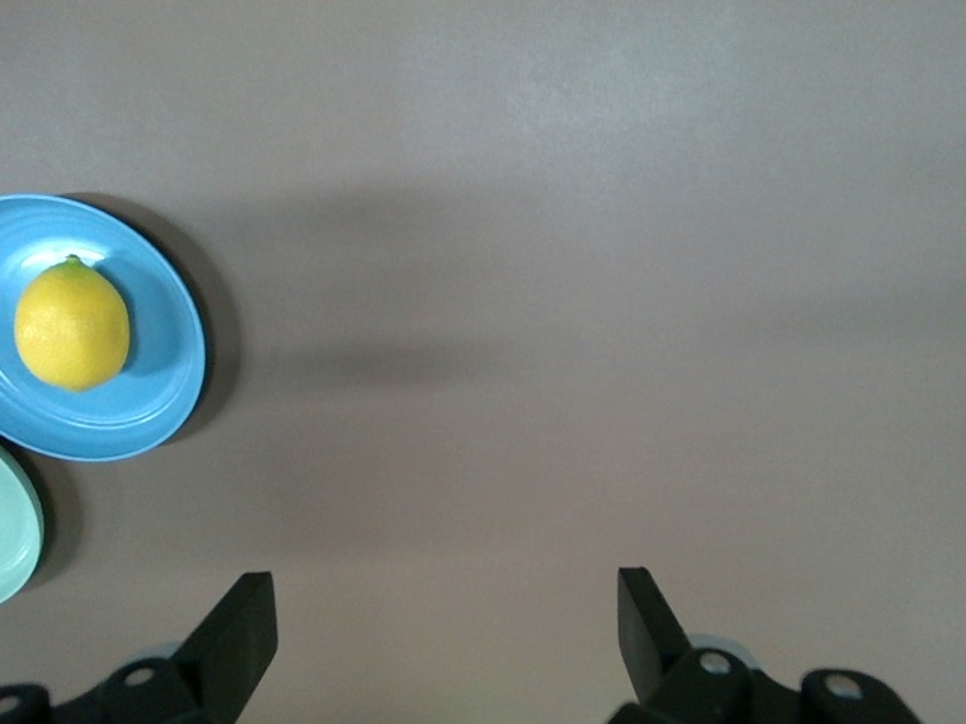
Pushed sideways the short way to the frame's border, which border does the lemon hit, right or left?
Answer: left
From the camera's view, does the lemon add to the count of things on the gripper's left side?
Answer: yes
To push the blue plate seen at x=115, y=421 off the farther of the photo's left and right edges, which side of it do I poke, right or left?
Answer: left
